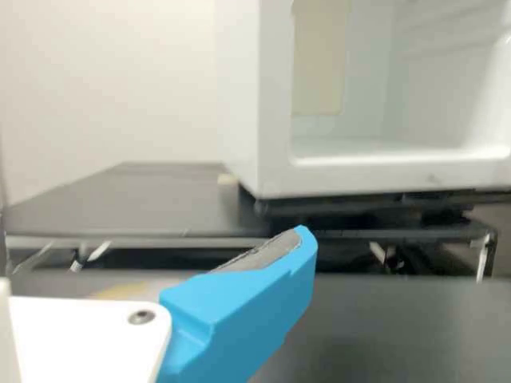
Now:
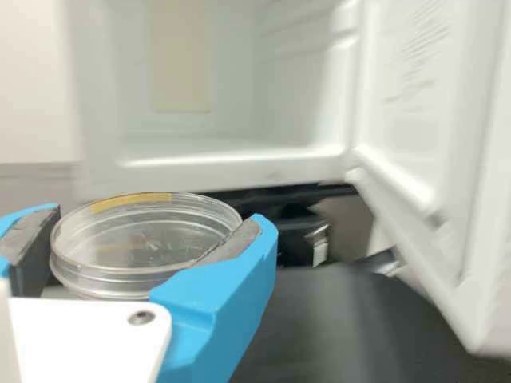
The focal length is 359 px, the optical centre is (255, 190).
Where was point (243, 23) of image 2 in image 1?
[382, 23]
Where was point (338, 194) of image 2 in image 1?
[501, 201]
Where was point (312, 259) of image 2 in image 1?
[476, 271]
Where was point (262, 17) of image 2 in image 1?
[403, 16]
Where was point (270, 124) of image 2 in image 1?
[407, 125]
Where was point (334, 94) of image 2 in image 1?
[499, 93]
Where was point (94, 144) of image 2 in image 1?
[268, 145]
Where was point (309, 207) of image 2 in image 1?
[465, 214]
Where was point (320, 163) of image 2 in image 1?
[484, 167]
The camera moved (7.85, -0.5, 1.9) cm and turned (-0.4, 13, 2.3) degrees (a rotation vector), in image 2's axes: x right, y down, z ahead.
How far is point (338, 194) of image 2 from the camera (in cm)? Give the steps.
Same point in image 1: (501, 201)
Lens distortion: small
Without the rotation = (501, 201) rotated by (0.4, -13, -2.3) degrees = (396, 190)
Disparity in x = 396 - 338 = 58 px
Pixels from centre = 396 - 255 = 141 px
Depth = (focal length · move right - pixels from centre · move ahead) / disparity = (359 · 7.85 - 141 · 1.9) / 58 = (2818.15 - 267.9) / 58 = 2550.25 / 58 = 44.0 cm
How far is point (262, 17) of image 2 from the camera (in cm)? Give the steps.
Same point in image 1: (403, 16)
Lens distortion: small
Without the rotation = (403, 16) rotated by (0.4, -13, -2.3) degrees = (308, 20)
Disparity in x = 308 - 262 = 46 px
Pixels from centre = 308 - 255 = 53 px
Depth = (focal length · move right - pixels from centre · move ahead) / disparity = (359 · 7.85 - 53 · 1.9) / 46 = (2818.15 - 100.7) / 46 = 2717.45 / 46 = 59.1 cm
